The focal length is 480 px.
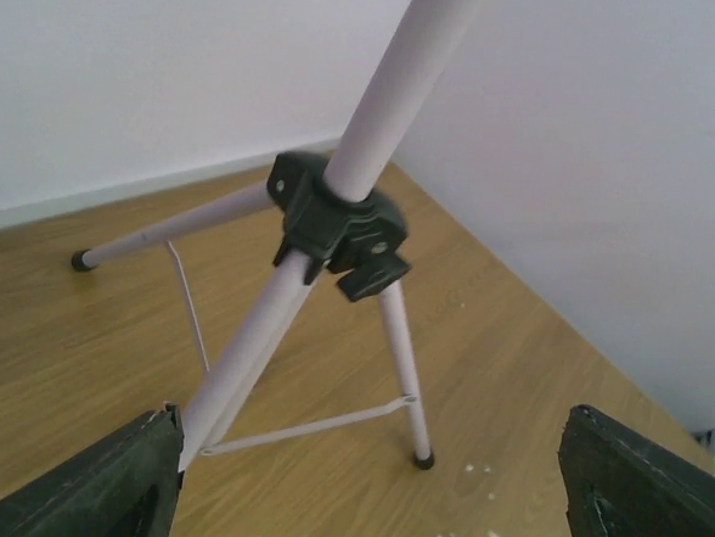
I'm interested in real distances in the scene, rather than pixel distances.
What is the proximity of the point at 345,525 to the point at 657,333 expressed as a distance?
565 millimetres

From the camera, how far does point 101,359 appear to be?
37.6cm

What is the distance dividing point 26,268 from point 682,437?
31.80 inches

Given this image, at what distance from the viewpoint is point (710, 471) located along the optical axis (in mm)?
632

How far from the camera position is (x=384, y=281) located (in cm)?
18.5

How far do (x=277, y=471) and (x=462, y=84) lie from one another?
62.5 centimetres

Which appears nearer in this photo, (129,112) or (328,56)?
(129,112)

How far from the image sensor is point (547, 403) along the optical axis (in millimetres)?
575

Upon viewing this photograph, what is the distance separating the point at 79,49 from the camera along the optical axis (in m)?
0.371

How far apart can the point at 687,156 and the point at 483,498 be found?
50.0 centimetres

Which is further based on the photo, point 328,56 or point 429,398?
point 328,56

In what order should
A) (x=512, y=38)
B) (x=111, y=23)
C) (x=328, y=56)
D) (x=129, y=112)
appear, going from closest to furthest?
(x=111, y=23) < (x=129, y=112) < (x=328, y=56) < (x=512, y=38)

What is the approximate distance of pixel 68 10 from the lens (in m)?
0.345

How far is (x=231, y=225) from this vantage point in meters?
0.538

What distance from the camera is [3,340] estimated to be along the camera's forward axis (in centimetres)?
35.4

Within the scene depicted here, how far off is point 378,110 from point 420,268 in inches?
19.38

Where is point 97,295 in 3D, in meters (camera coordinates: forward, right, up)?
(0.410, -0.222, -0.023)

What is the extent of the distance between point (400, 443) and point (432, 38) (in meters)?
0.383

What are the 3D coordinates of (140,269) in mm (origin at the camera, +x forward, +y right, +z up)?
(447, -202, -1)

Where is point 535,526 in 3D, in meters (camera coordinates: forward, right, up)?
(0.452, 0.171, -0.247)

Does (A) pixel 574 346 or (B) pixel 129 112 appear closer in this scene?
(B) pixel 129 112

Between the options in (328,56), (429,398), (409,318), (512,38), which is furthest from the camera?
(512,38)

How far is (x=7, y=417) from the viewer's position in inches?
12.75
